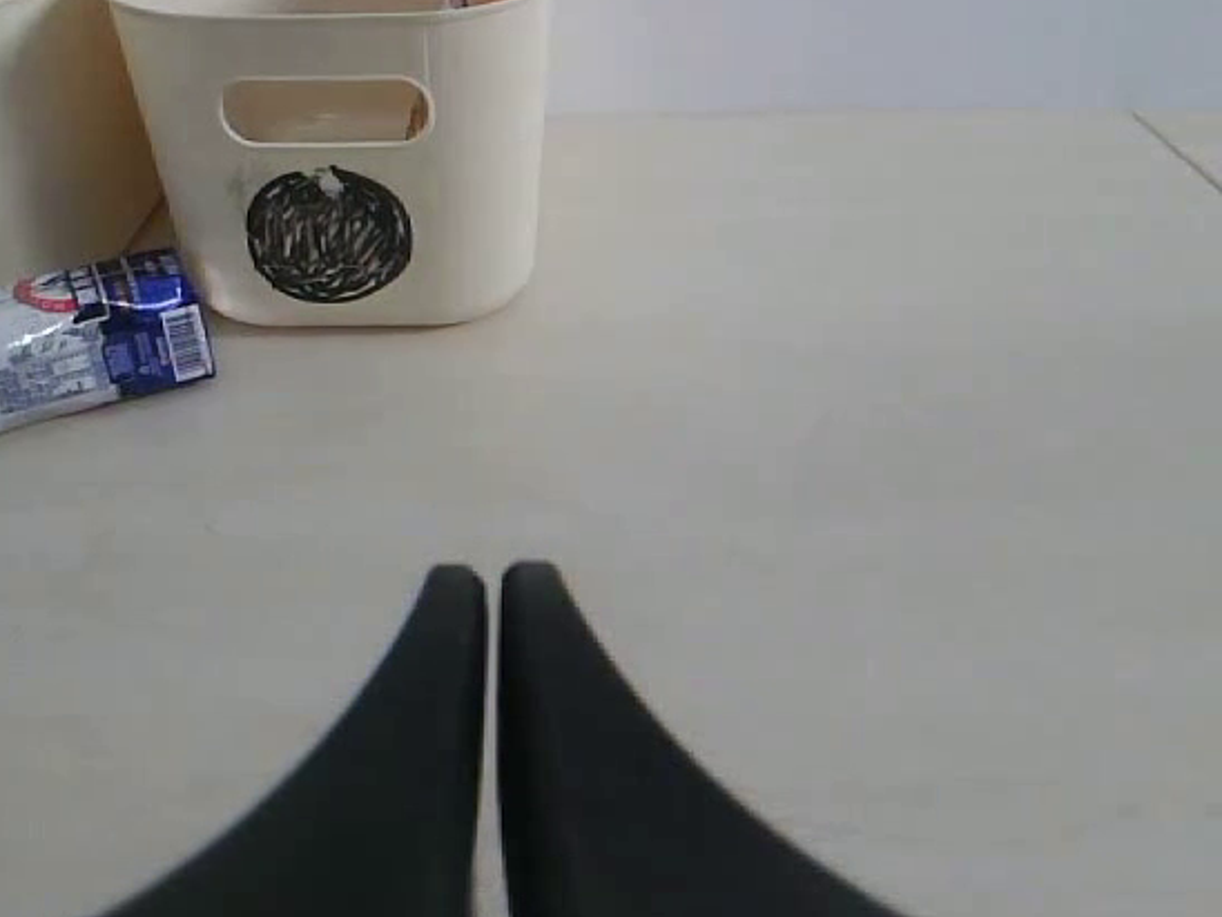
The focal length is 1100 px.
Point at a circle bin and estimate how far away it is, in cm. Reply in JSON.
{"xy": [489, 190], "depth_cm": 45.2}
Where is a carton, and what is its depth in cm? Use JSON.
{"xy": [63, 342], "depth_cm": 42.0}
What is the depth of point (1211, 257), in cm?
52.8
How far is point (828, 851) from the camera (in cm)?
28.4
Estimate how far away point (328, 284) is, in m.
0.473
